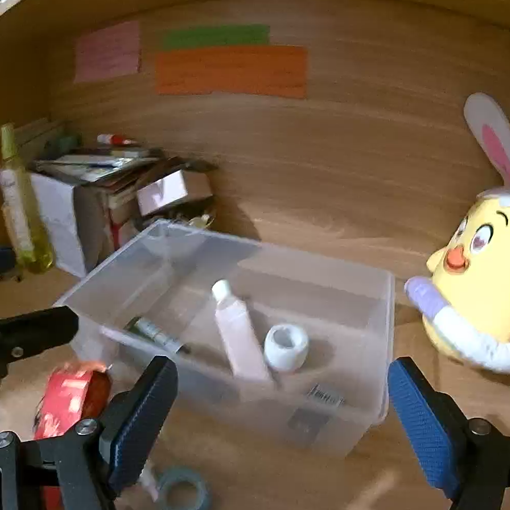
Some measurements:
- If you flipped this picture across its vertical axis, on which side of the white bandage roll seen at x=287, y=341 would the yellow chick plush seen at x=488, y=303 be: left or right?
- Left
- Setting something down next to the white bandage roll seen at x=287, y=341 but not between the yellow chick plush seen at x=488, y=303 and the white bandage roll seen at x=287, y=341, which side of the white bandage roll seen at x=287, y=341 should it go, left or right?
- Left
